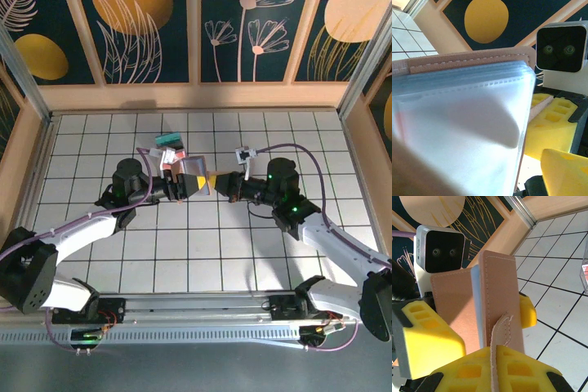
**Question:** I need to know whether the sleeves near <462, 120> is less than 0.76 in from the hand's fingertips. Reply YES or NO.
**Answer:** NO

